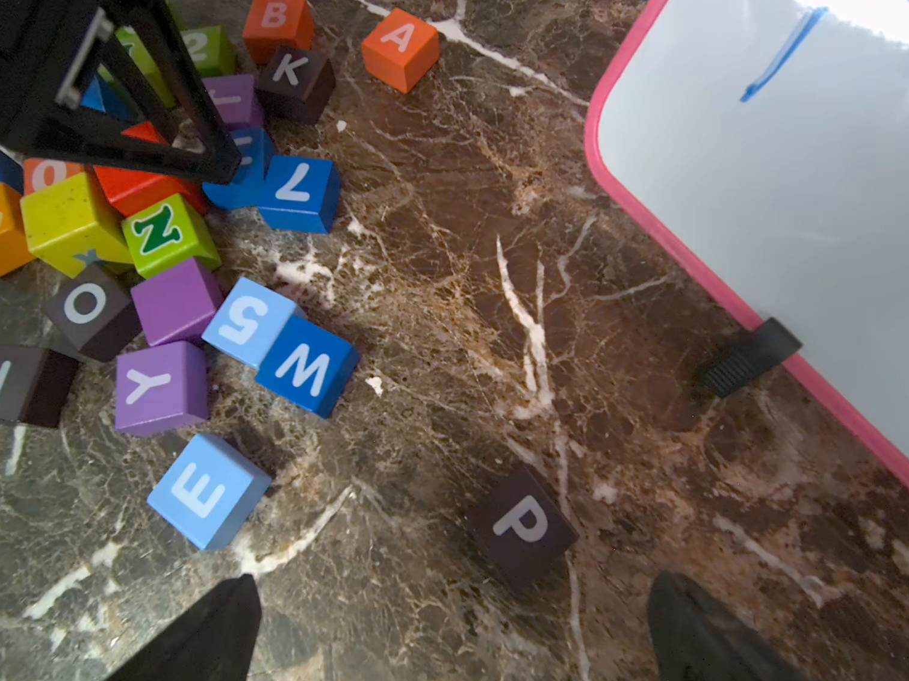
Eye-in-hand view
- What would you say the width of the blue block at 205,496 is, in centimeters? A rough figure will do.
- 3 centimeters.
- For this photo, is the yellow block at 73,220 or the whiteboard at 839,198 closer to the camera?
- The whiteboard.
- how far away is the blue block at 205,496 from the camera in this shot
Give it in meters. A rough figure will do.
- 0.15 meters.
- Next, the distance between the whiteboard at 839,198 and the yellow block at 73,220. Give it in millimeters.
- 281 millimeters.
